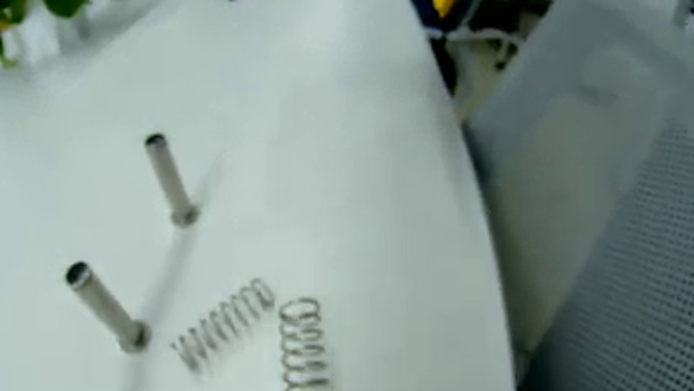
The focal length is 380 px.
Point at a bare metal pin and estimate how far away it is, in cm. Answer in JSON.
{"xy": [132, 332], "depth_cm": 16.3}
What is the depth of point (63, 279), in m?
0.20
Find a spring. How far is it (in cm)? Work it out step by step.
Location: (243, 307)
Endpoints: (183, 359), (268, 288)
Span in pixels = √((268 − 183)² + (359 − 288)²) = 111 px
True span ≈ 5.4 cm
Depth = focal length × true span / span in pixels = 380 × 5.4 / 111 = 18.5 cm
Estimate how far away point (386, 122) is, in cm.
27.0
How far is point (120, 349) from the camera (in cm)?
16.9
